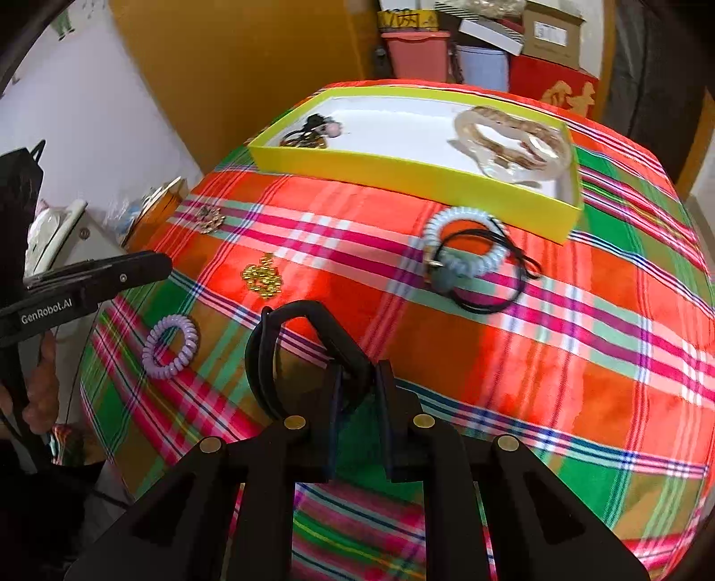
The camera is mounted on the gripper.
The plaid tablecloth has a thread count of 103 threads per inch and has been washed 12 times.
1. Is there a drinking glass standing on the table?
No, there is no drinking glass on the table.
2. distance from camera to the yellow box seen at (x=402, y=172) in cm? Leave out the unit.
17
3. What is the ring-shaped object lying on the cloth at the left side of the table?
A light purple coiled hair tie.
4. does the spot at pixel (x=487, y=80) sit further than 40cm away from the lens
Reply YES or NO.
YES
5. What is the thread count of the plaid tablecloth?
The plaid tablecloth has a thread count of 103 threads per inch.
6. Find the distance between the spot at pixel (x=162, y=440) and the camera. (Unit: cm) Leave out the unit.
13
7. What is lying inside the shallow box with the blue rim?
The rim is yellow, not blue; it holds hair accessories.
